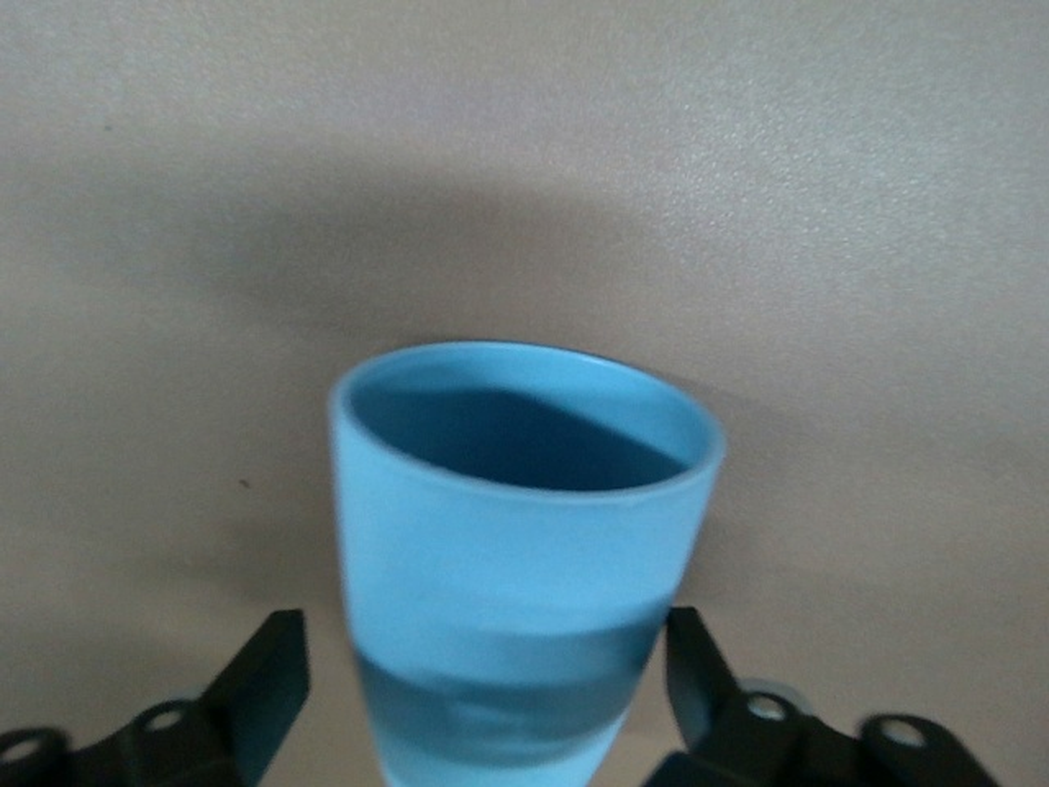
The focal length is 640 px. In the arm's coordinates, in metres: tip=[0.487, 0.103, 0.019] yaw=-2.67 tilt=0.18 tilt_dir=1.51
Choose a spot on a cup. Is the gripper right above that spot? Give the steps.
Cup: pixel (517, 525)
Where the gripper would land: (486, 627)
Offset right in the image: about 0.012 m
Offset up in the image: about 0.051 m
Image right, in the arm's axes = (cos(yaw), sin(yaw)) = (cos(-2.67), sin(-2.67)) = (-0.891, -0.454)
Image up, in the arm's axes = (-sin(yaw), cos(yaw)) = (0.454, -0.891)
Move = offset right * image right + offset up * image up = 0.012 * (-0.891, -0.454) + 0.051 * (0.454, -0.891) = (0.012, -0.051) m
Target = tip + move = (0.487, 0.103) + (0.012, -0.051) = (0.499, 0.052) m
Length of the move = sqrt(0.012^2 + (-0.051)^2) = 0.052 m
Lined up (within 0.02 m)? 0.052 >= 0.02, so no
